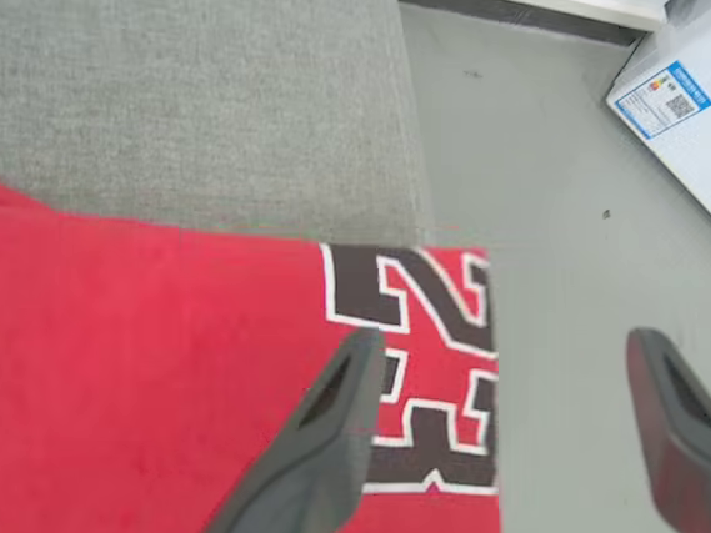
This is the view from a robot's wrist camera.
Between the spot at pixel (183, 53) and the garment at pixel (11, 430), the one that lies farther from the camera is the spot at pixel (183, 53).
Between the spot at pixel (18, 352) and the spot at pixel (110, 204), the one that lies farther from the camera is the spot at pixel (110, 204).
Straight-line distance, the spot at pixel (171, 493) to the spot at pixel (18, 352): 2 inches.
